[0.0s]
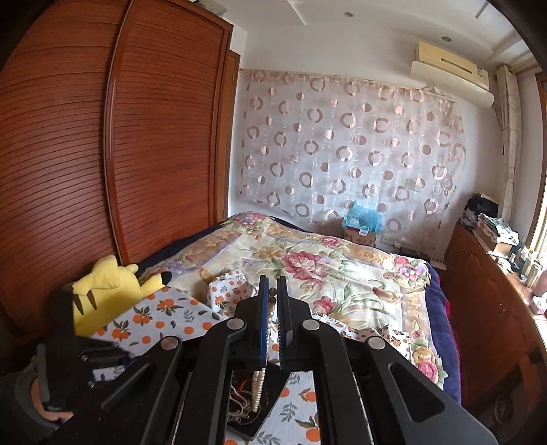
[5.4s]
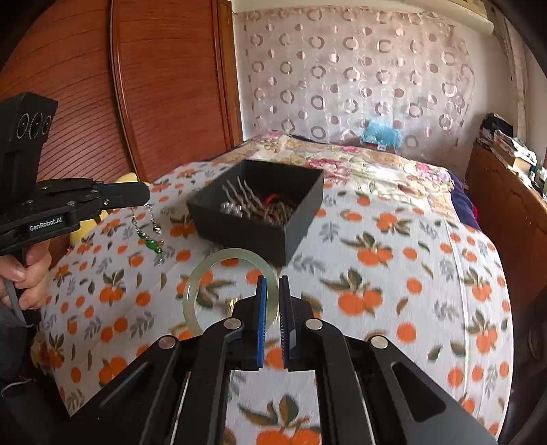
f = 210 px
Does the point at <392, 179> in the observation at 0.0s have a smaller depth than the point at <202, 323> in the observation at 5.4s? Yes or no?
No
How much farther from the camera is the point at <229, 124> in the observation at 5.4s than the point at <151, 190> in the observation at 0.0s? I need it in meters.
0.40 metres
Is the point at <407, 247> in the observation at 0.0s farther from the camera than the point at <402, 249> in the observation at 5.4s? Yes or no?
Yes
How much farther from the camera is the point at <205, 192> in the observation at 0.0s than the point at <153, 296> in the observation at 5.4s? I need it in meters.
1.08 metres
